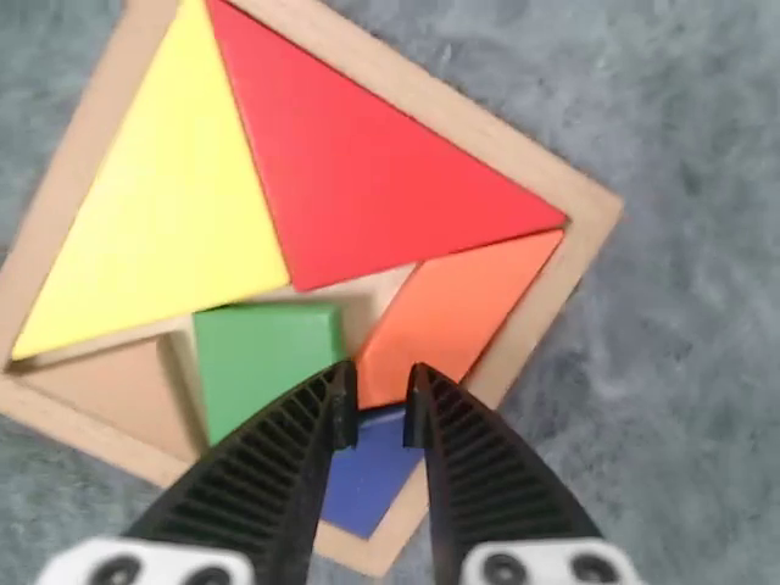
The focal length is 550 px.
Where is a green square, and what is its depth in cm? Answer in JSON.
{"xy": [257, 358], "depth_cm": 13.4}
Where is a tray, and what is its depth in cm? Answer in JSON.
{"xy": [572, 261], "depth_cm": 14.0}
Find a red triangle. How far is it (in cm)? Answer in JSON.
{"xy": [367, 171], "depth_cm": 12.9}
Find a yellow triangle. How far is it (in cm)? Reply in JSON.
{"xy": [172, 233], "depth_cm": 13.1}
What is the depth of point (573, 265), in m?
0.140
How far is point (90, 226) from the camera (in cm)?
12.9
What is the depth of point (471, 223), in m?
0.134
